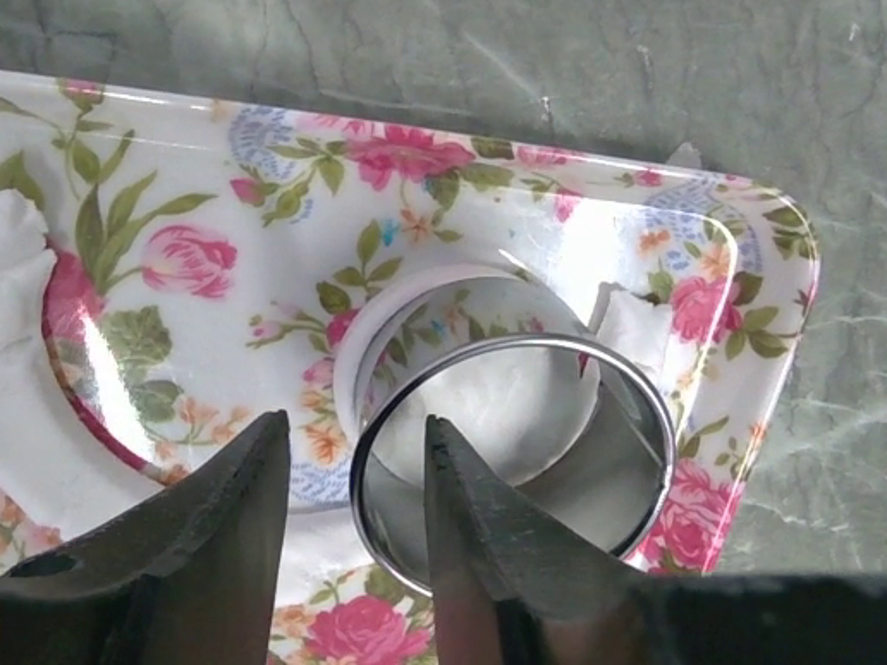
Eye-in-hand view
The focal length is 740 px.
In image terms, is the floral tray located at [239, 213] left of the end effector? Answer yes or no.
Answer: yes
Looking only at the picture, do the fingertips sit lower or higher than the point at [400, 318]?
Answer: lower
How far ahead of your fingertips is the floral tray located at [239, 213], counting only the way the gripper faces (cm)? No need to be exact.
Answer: 4 cm
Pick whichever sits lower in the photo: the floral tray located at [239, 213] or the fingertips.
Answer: the fingertips
